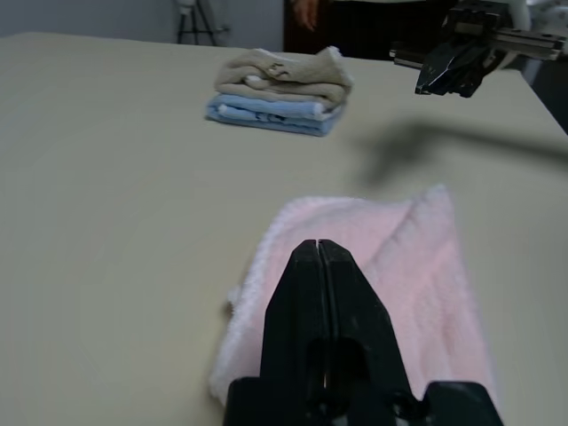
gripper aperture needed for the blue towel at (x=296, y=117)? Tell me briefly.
It measures about 1.3 inches.
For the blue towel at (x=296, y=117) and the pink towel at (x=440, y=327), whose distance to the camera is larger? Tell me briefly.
I'd go with the blue towel.
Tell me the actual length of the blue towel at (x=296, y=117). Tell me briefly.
It's 6.6 inches long.
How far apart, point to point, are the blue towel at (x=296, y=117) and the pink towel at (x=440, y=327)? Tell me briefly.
About 12.6 inches, straight-line.
